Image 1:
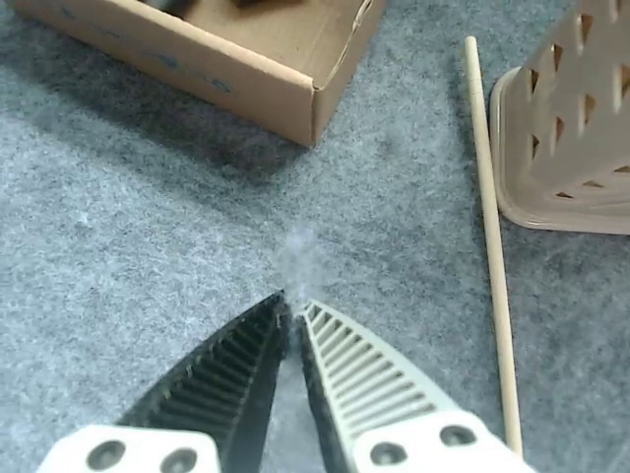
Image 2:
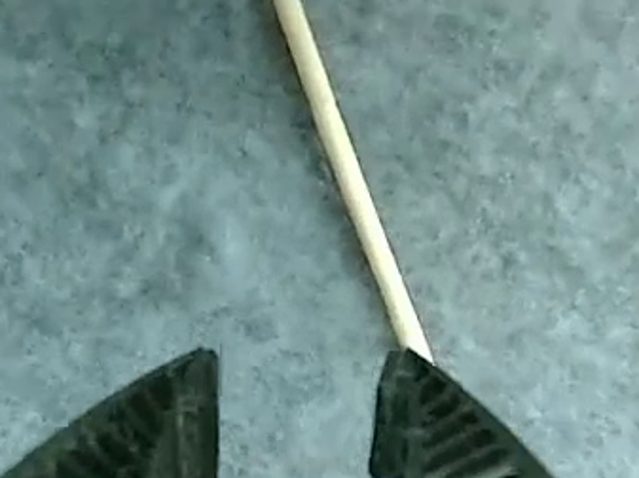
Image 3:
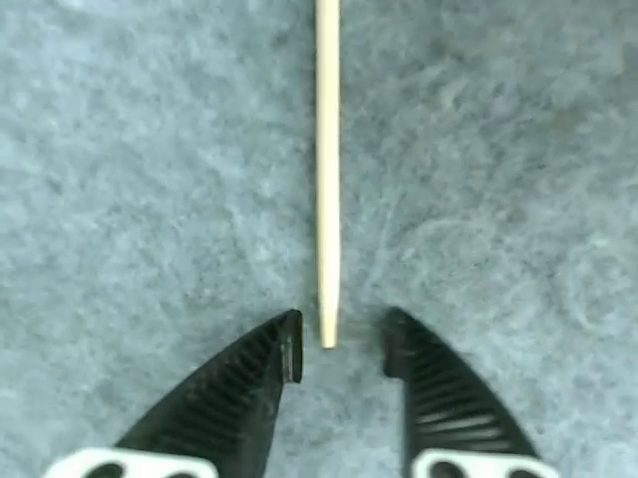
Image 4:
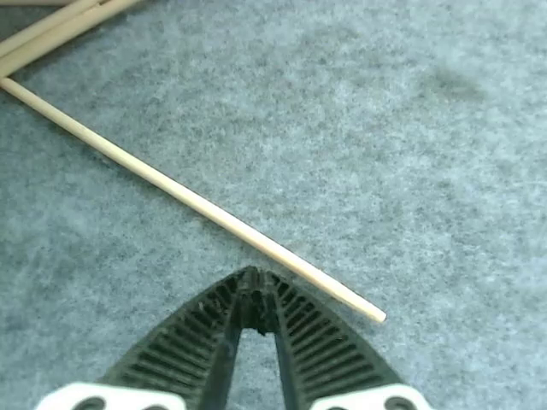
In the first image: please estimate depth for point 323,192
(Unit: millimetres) ~189 millimetres
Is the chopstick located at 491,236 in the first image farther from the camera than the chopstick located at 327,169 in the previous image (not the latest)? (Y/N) Y
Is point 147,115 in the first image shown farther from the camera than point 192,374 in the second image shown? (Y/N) Y
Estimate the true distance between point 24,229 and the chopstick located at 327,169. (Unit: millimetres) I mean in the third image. ~82 millimetres
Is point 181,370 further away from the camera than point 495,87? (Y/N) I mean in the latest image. N
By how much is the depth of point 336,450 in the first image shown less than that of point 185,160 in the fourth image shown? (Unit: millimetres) 77 millimetres
